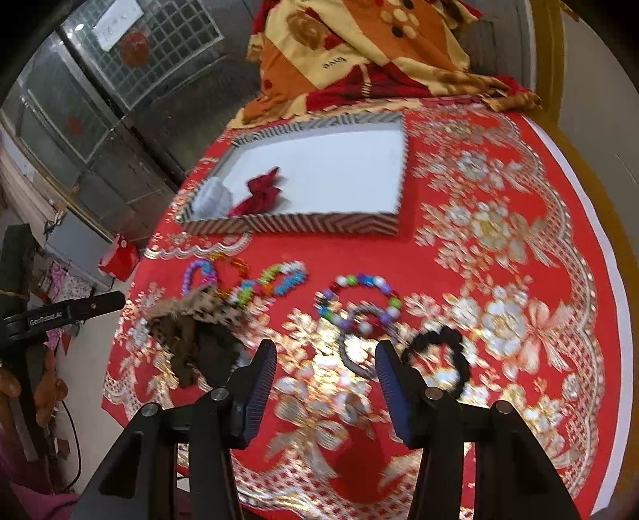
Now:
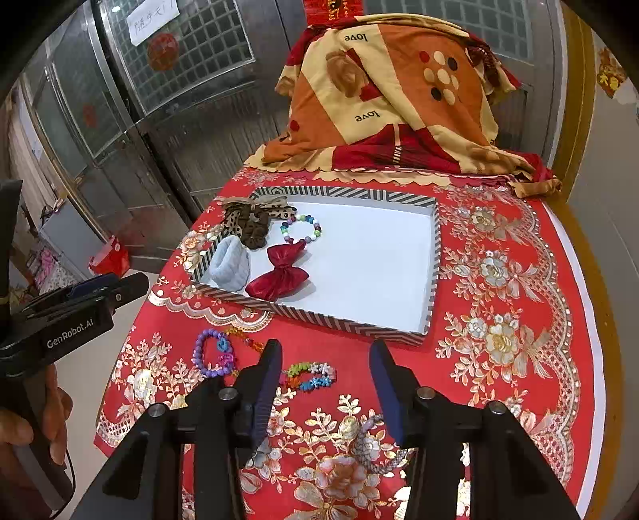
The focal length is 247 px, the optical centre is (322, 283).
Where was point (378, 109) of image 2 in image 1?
[344, 55]
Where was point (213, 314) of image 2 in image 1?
[200, 249]
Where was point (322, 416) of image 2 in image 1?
[299, 317]
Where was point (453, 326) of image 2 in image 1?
[432, 214]
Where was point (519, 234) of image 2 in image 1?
[498, 139]
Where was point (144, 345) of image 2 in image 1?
[142, 296]
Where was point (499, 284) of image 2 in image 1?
[479, 178]
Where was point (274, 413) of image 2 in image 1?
[253, 324]
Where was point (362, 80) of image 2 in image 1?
[324, 32]
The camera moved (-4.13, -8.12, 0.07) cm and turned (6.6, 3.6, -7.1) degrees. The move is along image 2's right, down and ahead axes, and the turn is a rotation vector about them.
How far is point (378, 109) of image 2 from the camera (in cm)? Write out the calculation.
Match in image 1: (344, 55)
Lens distortion: too large to triangulate
Depth by eye ≈ 46.1 cm
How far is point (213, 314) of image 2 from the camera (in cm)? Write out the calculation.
Match in image 1: (200, 249)
Lens distortion: too large to triangulate
Depth by eye ≈ 33.1 cm
